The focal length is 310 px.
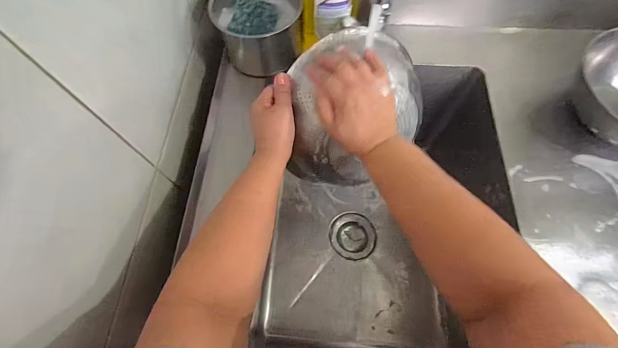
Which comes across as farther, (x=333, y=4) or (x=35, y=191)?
(x=333, y=4)

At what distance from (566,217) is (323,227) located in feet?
1.53

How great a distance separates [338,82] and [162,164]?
31.3 centimetres

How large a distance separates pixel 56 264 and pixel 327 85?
353 millimetres

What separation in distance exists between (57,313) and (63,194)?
11.9 cm

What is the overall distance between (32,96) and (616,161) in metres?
0.80

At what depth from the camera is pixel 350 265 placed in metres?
0.75

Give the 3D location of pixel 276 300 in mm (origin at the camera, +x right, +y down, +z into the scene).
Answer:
(-75, 293, 715)

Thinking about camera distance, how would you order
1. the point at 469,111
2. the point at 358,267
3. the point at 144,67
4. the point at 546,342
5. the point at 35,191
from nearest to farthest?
the point at 546,342 < the point at 35,191 < the point at 144,67 < the point at 469,111 < the point at 358,267

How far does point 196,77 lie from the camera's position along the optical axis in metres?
0.61

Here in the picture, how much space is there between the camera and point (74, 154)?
32.3 centimetres

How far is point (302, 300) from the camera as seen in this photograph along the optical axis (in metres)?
0.72

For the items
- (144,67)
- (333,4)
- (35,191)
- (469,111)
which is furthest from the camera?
(469,111)

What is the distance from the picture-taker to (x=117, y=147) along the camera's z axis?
1.267 feet

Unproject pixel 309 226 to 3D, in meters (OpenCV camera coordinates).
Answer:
(0.001, 0.131, 0.775)

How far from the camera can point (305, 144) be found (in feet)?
1.44

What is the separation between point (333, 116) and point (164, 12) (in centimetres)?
33.3

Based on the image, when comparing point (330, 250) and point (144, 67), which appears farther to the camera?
point (330, 250)

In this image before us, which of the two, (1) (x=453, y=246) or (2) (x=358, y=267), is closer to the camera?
(1) (x=453, y=246)

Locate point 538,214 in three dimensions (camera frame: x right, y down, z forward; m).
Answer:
(0.347, 0.061, 0.478)

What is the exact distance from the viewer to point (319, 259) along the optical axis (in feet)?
2.49

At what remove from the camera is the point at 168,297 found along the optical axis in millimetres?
296

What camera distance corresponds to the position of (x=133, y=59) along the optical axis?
41.3cm
